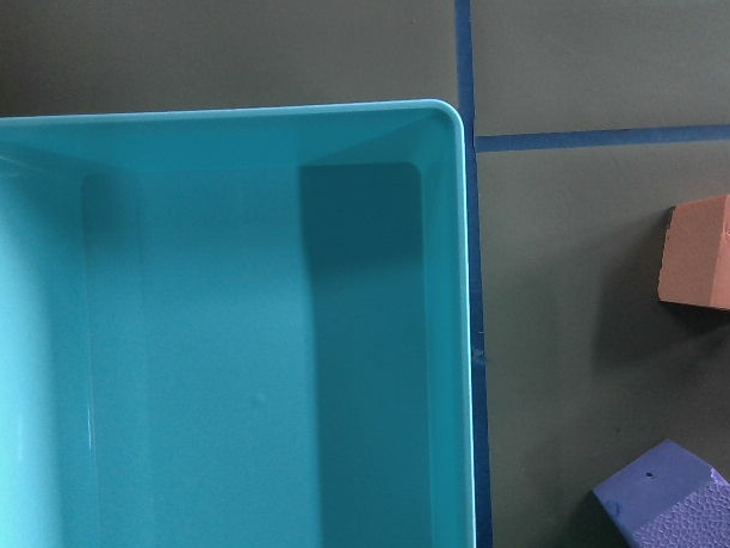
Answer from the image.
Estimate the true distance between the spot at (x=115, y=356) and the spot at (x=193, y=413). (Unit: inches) approximately 2.5 inches
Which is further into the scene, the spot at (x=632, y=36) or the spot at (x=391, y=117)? the spot at (x=632, y=36)
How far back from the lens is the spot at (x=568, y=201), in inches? approximately 14.2 inches
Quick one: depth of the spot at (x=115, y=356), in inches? approximately 14.4 inches
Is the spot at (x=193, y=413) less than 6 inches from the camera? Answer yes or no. no
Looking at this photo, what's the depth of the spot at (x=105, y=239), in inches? approximately 14.3 inches
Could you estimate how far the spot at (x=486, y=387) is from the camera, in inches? approximately 14.3 inches
